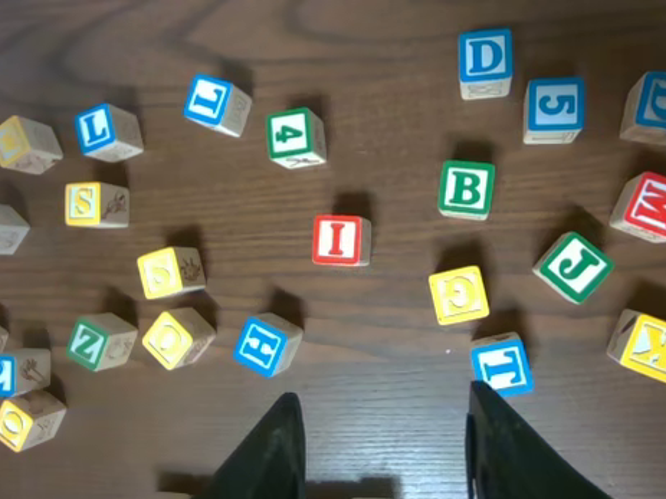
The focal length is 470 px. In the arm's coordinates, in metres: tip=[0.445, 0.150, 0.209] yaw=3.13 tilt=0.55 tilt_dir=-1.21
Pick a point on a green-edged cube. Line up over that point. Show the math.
Green-edged cube: pixel (573, 268)
Where the gripper would land: (446, 335)
Gap right in the image ≈ 0.073 m
Gap up in the image ≈ 0.041 m
Image right, in the arm's axes = (cos(yaw), sin(yaw)) = (cos(3.13), sin(3.13)) = (-1.000, 0.012)
Image up, in the arm's axes = (-sin(yaw), cos(yaw)) = (-0.012, -1.000)
Move = gap right * image right + gap up * image up = 0.073 * (-1.000, 0.012) + 0.041 * (-0.012, -1.000) = (-0.073, -0.040) m
Goal = tip + move = (0.445, 0.150) + (-0.073, -0.040) = (0.372, 0.110) m
Distance to move = sqrt((-0.073)^2 + (-0.040)^2) = 0.083 m
Already lined up (within 0.02 m)? 0.083 >= 0.02, so no
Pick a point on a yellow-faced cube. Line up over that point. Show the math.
Yellow-faced cube: pixel (458, 289)
Where the gripper would land: (446, 335)
Gap right in the image ≈ 0.010 m
Gap up in the image ≈ 0.029 m
Image right, in the arm's axes = (cos(yaw), sin(yaw)) = (cos(3.13), sin(3.13)) = (-1.000, 0.012)
Image up, in the arm's axes = (-sin(yaw), cos(yaw)) = (-0.012, -1.000)
Move = gap right * image right + gap up * image up = 0.010 * (-1.000, 0.012) + 0.029 * (-0.012, -1.000) = (-0.010, -0.029) m
Goal = tip + move = (0.445, 0.150) + (-0.010, -0.029) = (0.435, 0.121) m
Distance to move = sqrt((-0.010)^2 + (-0.029)^2) = 0.031 m
Already lined up (within 0.02 m)? 0.031 >= 0.02, so no
